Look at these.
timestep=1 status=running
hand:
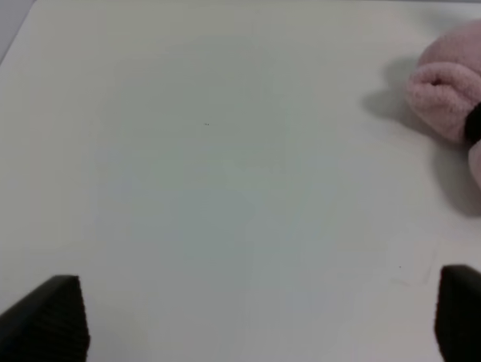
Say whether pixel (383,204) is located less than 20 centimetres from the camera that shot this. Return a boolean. False
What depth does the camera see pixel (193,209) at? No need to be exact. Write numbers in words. Forty-four centimetres
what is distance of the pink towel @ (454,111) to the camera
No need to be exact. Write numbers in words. Forty-five centimetres
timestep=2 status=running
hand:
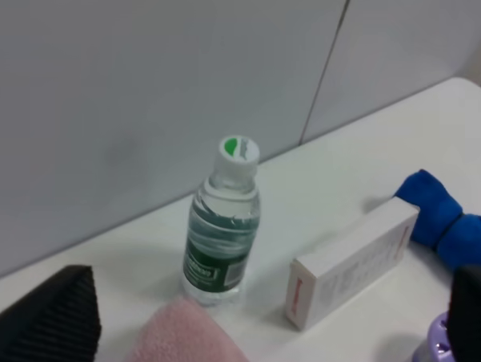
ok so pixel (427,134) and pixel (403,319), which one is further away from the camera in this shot Pixel (427,134)
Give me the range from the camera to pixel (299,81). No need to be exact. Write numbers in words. Fifty-five centimetres
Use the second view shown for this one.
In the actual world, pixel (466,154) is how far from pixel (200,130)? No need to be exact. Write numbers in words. Forty-one centimetres
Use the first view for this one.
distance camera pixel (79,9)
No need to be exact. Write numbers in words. Sixty-three centimetres
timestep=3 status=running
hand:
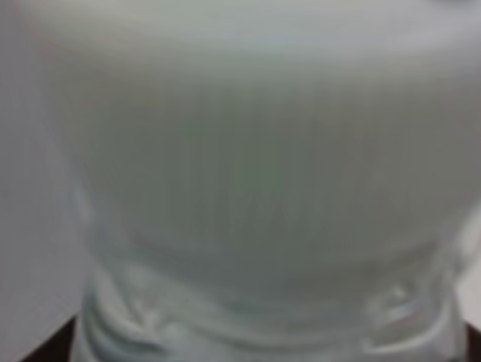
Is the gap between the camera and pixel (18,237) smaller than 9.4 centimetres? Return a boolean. False
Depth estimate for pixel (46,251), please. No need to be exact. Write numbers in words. Twenty-three centimetres
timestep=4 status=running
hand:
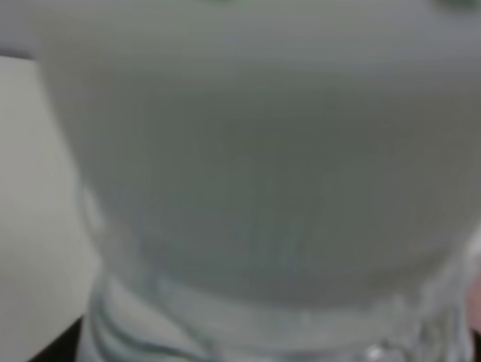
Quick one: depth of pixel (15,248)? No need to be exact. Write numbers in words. Twenty-seven centimetres
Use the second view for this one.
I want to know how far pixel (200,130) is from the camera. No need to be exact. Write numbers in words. Forty-nine centimetres
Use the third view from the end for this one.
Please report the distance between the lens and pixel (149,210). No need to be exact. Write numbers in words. Fifty-two centimetres
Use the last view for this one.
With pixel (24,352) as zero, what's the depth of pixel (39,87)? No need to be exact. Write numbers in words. Eight centimetres
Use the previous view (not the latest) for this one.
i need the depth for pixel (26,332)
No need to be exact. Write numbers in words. Twenty-one centimetres
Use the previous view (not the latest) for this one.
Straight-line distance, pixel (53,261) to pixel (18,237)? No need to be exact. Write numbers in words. Two centimetres
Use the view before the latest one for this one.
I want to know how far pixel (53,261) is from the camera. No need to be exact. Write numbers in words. Twenty-three centimetres
